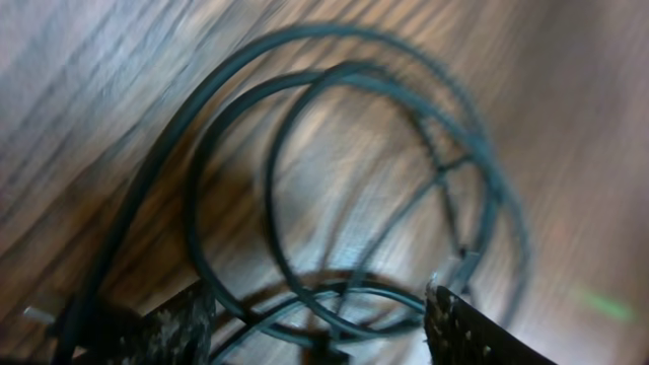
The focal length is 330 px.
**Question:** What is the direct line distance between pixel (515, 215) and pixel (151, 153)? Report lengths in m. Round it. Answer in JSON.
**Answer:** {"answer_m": 0.16}

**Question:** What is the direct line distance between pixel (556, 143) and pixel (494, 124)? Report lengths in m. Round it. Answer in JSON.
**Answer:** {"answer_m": 0.05}

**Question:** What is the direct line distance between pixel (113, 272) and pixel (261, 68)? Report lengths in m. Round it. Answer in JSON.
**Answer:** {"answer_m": 0.08}

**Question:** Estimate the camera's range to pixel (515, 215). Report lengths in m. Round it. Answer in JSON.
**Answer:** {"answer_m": 0.17}

